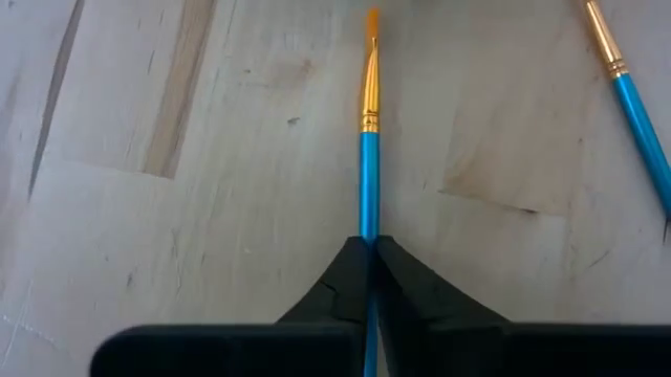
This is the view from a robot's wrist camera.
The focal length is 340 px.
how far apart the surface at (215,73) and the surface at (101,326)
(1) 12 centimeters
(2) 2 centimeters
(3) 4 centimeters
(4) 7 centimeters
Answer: 4
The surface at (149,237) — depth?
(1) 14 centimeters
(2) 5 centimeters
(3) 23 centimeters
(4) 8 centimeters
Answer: 4
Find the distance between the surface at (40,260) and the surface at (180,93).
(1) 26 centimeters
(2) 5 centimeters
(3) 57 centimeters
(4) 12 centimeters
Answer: 2
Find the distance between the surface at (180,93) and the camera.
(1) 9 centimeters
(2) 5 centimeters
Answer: 1
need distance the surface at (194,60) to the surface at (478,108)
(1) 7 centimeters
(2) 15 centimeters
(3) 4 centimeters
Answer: 1
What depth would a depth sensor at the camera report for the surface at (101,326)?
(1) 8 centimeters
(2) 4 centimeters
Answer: 1
